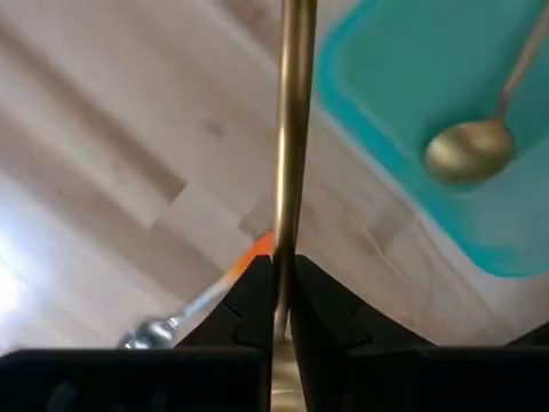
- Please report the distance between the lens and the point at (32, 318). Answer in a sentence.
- The estimated depth of the point at (32, 318) from the camera is 28.6 centimeters.
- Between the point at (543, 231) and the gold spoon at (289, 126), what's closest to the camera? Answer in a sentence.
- Weighing the point at (543, 231) against the gold spoon at (289, 126) for camera distance, the nearer is the gold spoon at (289, 126).
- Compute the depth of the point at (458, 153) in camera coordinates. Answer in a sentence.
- Measured from the camera, the point at (458, 153) is 20.2 centimeters away.
